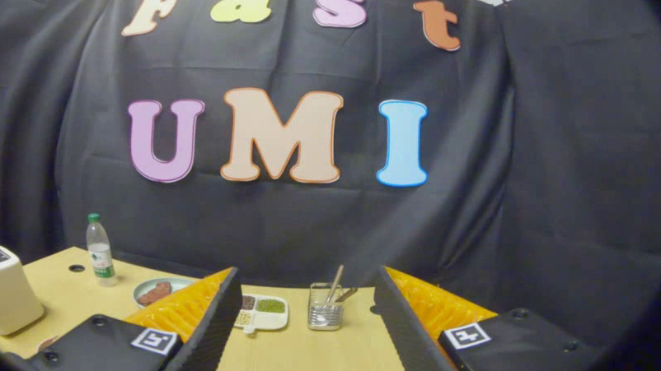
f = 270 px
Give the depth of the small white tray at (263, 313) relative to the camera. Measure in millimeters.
About 544mm.
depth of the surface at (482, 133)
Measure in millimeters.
Its depth is about 814mm.
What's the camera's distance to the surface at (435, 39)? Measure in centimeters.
That's 82.0cm.
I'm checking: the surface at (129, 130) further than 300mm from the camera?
Yes
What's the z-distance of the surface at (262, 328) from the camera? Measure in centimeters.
Close to 48.6cm.
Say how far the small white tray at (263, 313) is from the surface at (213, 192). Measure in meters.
My estimate is 0.433m.
